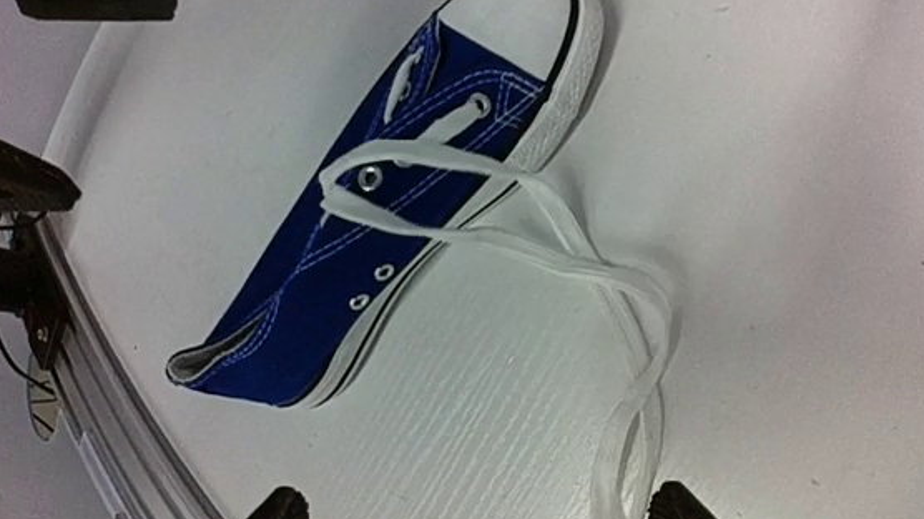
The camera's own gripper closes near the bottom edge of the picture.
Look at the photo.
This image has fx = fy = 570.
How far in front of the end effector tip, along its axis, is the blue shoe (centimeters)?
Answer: 15.9cm
